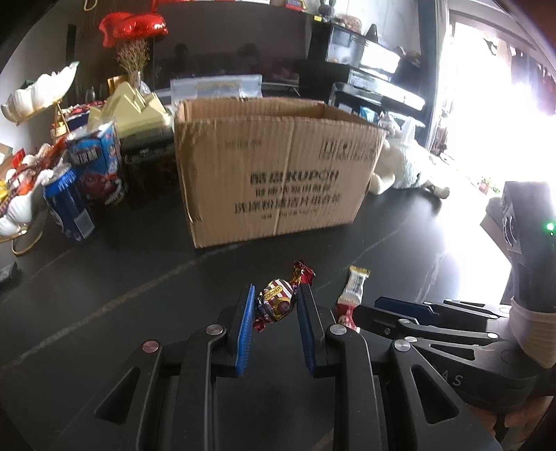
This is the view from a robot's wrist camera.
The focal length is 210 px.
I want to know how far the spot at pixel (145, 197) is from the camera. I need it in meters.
Approximately 0.310 meters
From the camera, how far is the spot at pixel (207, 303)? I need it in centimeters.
Approximately 20.6 centimeters
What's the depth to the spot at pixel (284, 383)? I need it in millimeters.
Approximately 158 millimeters
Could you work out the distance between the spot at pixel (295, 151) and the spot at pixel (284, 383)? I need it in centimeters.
Approximately 21.9 centimeters
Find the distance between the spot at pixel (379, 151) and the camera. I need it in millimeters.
Approximately 229 millimeters
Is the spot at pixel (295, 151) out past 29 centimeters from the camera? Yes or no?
No
